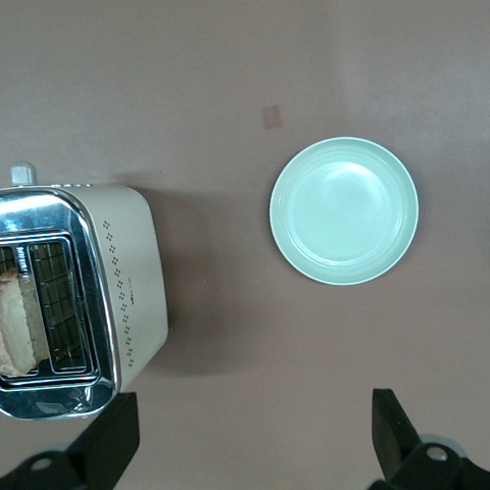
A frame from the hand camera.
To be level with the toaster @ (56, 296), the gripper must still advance 0.259 m.
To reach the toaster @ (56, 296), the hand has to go left.
